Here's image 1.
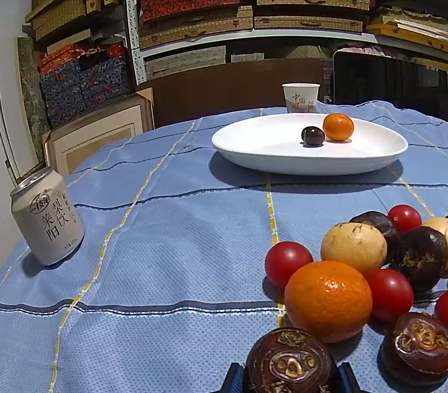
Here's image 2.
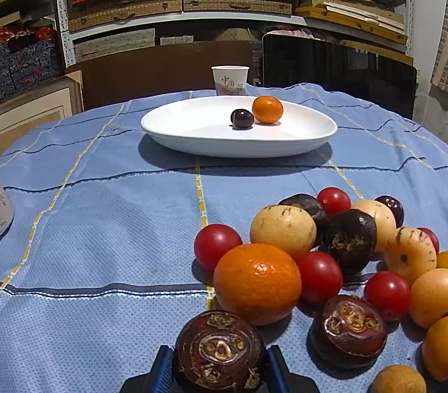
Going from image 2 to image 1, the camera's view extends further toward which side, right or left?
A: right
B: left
B
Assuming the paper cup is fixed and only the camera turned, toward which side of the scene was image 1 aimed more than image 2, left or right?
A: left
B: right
A
